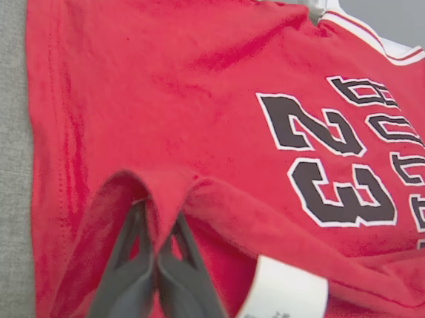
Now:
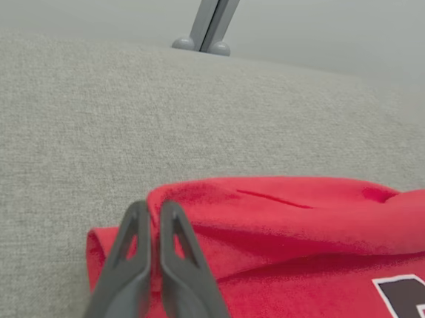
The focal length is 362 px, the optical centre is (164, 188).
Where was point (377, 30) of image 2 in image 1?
[408, 0]
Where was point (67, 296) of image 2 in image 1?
[9, 206]
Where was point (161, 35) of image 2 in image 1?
out of view
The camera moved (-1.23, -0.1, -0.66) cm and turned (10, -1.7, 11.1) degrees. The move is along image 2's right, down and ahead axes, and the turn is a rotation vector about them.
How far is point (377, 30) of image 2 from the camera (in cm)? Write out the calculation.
In image 1: (408, 0)
Lens distortion: too large to triangulate
Estimated depth: about 67.4 cm
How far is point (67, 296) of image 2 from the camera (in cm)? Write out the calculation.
In image 1: (9, 206)
Lens distortion: small
Corrected for the turn = (9, 206) rotated by (-10, 1.7, -11.1) degrees = (30, 299)
Disparity in x = 30 - 67 = -37 px
Pixels from centre = 30 - 164 = -134 px
Depth = (focal length * move right - pixels from centre * move ahead) / disparity = (362 * (-1.23) - (-134) * (-0.66)) / (-37) = (-445.26 - 88.44) / (-37) = -533.7 / (-37) = 14.4 cm
